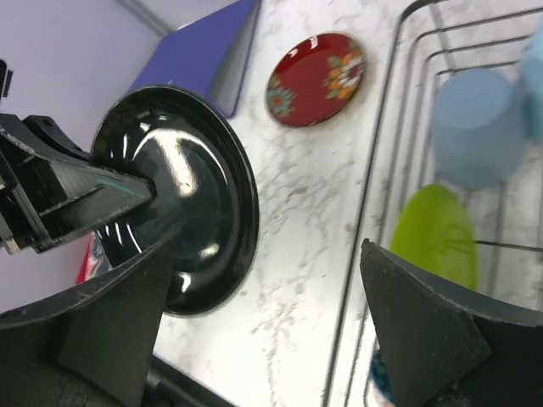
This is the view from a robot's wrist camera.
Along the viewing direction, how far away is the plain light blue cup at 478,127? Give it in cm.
24.1 cm
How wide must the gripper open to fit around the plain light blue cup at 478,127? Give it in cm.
7.3 cm
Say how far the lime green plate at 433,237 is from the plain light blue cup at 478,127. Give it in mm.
87 mm
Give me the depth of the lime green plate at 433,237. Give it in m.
0.244 m
